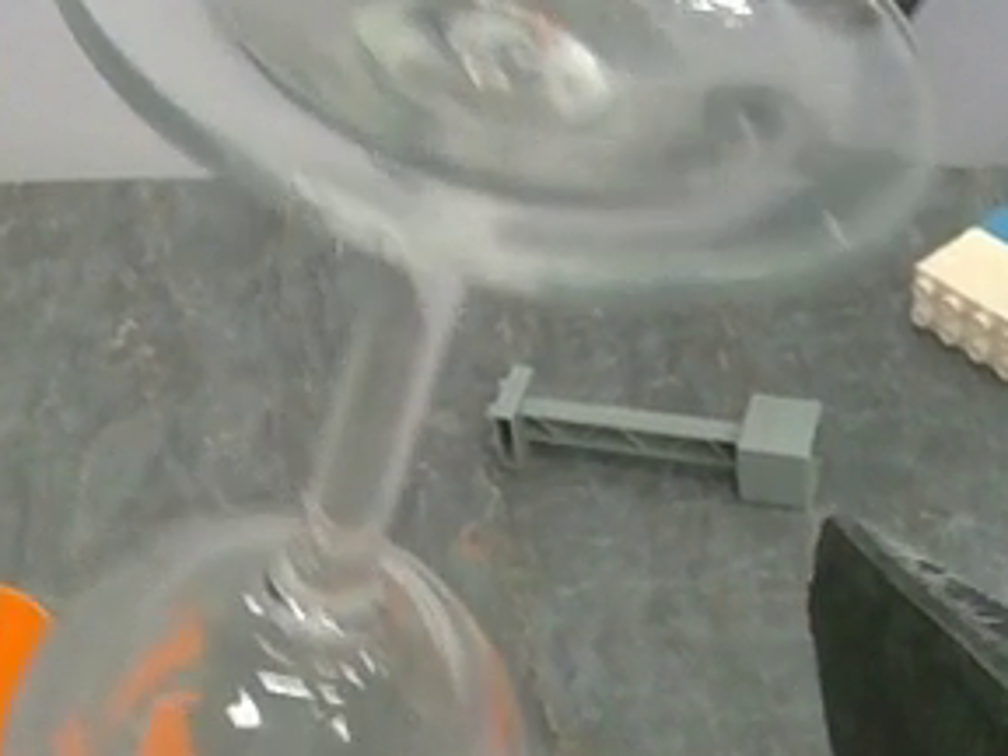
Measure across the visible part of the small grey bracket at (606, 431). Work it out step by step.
Actual span ≈ 13.5 cm
Opposite edges: (490, 419), (813, 455)
Apparent span = √((813 - 490)² + (455 - 419)²) = 325 px
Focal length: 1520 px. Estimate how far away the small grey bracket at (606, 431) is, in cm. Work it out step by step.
Distance from the camera = focal length · actual span / apparent span = 1520 · 13.5 / 325 = 63.1 cm
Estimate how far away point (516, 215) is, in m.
0.103
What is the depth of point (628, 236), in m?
0.103
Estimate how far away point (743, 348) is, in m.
0.690
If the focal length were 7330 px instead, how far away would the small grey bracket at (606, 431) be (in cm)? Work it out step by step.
Distance from the camera = focal length · actual span / apparent span = 7330 · 13.5 / 325 = 304.5 cm
